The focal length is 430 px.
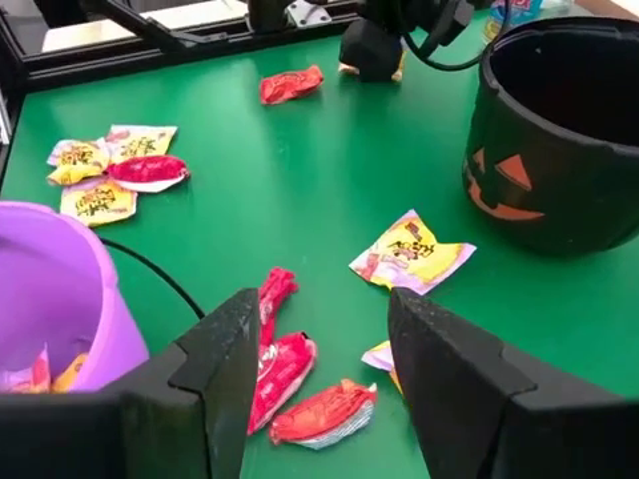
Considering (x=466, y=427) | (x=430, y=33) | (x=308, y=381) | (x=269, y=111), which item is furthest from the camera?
(x=269, y=111)

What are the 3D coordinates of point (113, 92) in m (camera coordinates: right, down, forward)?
(-0.273, -0.196, 0.551)

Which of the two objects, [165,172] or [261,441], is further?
[165,172]

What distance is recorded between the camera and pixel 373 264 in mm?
375

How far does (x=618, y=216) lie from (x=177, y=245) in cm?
34.9

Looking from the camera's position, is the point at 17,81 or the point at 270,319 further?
the point at 17,81

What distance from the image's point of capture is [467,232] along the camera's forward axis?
0.405 m

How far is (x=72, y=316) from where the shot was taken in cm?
32.1

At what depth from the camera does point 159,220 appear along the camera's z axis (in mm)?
414

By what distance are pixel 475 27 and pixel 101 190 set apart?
0.555 meters

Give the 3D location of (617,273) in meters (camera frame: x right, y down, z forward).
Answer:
(0.245, 0.028, 0.378)

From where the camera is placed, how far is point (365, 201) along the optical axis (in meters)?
0.429

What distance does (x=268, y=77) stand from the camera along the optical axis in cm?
53.7

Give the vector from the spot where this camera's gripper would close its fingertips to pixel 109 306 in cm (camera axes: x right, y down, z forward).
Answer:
(-10.4, 1.5, 9.5)

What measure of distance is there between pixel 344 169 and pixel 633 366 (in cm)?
28.8

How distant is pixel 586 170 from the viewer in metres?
0.289

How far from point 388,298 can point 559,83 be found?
251 millimetres

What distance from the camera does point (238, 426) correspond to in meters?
0.081

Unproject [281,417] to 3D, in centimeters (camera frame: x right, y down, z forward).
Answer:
(-2.6, 11.9, 28.8)

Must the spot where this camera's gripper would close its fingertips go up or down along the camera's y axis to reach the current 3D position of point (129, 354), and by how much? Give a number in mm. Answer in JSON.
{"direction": "down", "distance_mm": 48}

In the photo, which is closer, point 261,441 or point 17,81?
point 261,441

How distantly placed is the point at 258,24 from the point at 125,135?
0.255m

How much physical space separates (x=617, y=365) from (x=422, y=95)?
0.348 m

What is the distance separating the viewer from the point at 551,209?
328 mm

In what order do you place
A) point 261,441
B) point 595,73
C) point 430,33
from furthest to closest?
1. point 430,33
2. point 595,73
3. point 261,441

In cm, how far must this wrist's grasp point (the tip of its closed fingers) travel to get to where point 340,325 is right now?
24.4

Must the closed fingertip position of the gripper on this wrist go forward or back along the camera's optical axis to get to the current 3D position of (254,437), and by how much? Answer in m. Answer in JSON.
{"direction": "forward", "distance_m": 0.185}
